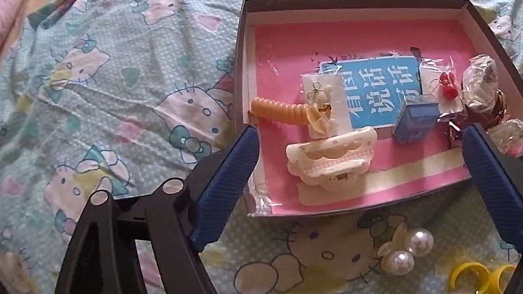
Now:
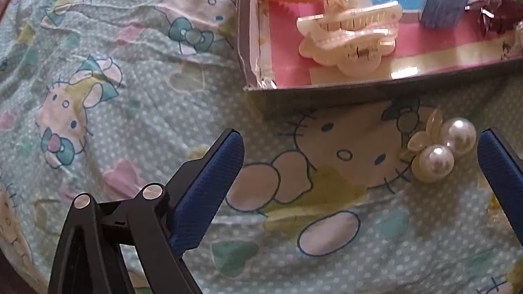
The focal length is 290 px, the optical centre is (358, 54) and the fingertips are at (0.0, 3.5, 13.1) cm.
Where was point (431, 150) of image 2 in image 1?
[396, 255]
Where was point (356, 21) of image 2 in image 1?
[336, 149]
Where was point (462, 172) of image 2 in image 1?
[423, 264]
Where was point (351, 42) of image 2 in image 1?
[333, 173]
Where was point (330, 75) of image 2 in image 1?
[315, 191]
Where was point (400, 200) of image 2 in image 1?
[372, 288]
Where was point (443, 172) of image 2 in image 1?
[405, 271]
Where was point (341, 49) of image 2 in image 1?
[324, 176]
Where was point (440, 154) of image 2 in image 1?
[403, 259]
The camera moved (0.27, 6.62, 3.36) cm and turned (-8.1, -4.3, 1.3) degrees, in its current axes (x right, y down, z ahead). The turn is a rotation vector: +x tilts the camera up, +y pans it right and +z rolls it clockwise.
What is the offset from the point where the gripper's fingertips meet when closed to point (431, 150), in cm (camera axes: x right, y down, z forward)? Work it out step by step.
Same point in image 1: (396, 255)
Lens distortion: too large to triangulate
Depth by eye ≈ 15.7 cm
Right of the camera ≈ 4.2 cm
Down from the camera ≈ 5.6 cm
From the fingertips = (right, down, depth) − fingertips = (4.2, 5.6, 15.7) − (0.0, 3.5, 13.1) = (4.2, 2.1, 2.6) cm
Would the fingertips close on that exact spot? no
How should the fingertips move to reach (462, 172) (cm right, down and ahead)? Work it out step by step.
Same point in image 1: (423, 264)
Lens distortion: too large to triangulate
Depth by eye ≈ 17.1 cm
Right of the camera ≈ 6.8 cm
Down from the camera ≈ 7.8 cm
From the fingertips = (right, down, depth) − fingertips = (6.8, 7.8, 17.1) − (0.0, 3.5, 13.1) = (6.8, 4.3, 4.0) cm
Would the fingertips close on that exact spot? no
